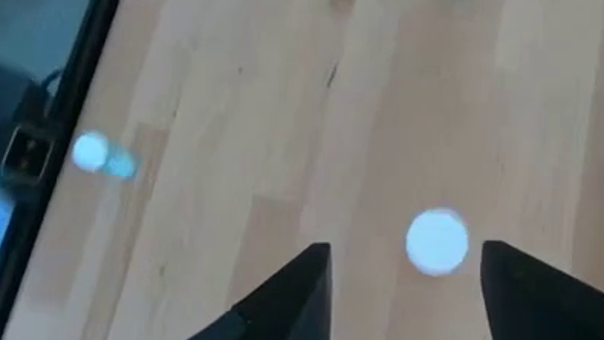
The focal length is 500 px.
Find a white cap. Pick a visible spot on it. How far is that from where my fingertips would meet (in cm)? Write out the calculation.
Where the fingertips would meet: pixel (407, 265), depth: about 10.9 cm
White cap: pixel (90, 149), depth: about 40.2 cm
Forward = object depth - fingertip depth = 40.2 - 10.9 = 29.3 cm
Right of the fingertips: about -22.9 cm
Down from the fingertips: about -4.4 cm
Distance = sqrt(forward^2 + right^2 + down^2) = sqrt(29.3^2 + (-22.9)^2 + (-4.4)^2) = 37.4 cm
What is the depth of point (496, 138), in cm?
44.7
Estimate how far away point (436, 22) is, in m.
0.474
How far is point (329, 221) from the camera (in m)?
0.439
